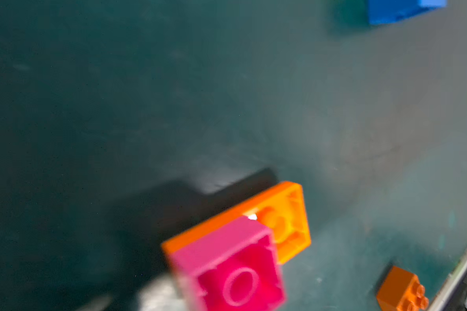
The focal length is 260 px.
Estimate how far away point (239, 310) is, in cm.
9.3
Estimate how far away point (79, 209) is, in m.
0.082
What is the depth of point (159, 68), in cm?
9.0
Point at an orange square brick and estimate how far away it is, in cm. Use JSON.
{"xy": [401, 298], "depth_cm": 19.8}
